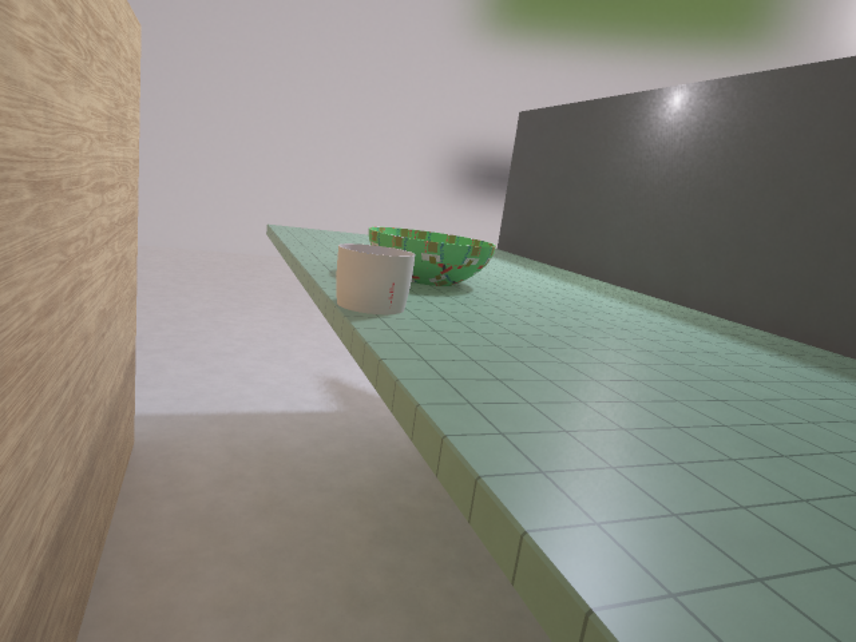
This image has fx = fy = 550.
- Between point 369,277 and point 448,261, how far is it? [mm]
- About 231 mm.
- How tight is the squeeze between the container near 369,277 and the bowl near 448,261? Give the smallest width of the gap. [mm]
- About 119 mm.
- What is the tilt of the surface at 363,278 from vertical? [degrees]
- About 3°.
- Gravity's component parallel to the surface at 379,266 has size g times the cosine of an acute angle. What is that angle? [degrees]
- About 1°.
